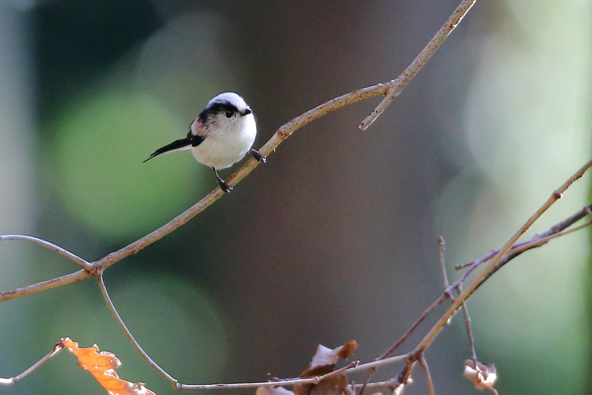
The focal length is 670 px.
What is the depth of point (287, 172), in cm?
57.3
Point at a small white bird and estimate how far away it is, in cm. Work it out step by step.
Location: (219, 136)
Edge pixels: (145, 161), (251, 110)
Size in pixels = √((251 - 145)² + (161 - 110)²) = 118 px
True size ≈ 8.3 cm
Depth = focal length · true size / size in pixels = 670 · 8.3 / 118 = 47.1 cm
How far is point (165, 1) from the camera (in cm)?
65.1
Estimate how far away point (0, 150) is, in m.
0.671
